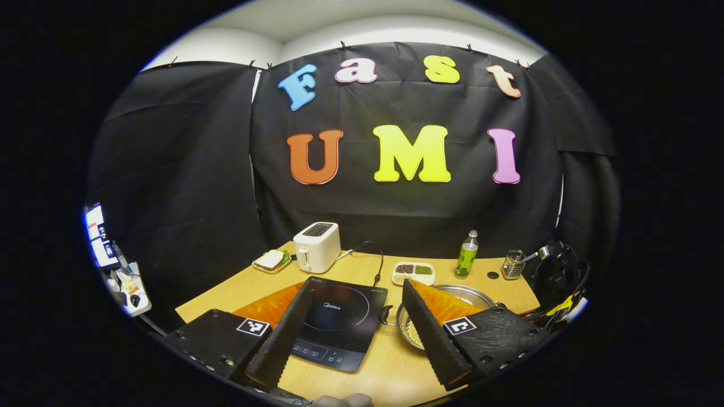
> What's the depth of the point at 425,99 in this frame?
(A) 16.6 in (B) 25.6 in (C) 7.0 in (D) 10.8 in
(B) 25.6 in
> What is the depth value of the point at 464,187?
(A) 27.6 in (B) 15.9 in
(A) 27.6 in
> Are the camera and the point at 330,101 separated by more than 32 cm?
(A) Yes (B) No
(A) Yes
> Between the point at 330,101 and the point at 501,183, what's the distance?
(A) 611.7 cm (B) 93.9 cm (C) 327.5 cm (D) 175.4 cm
(B) 93.9 cm
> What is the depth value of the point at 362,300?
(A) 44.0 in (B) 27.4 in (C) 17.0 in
(C) 17.0 in
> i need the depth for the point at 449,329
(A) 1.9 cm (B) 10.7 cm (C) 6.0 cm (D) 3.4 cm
(C) 6.0 cm
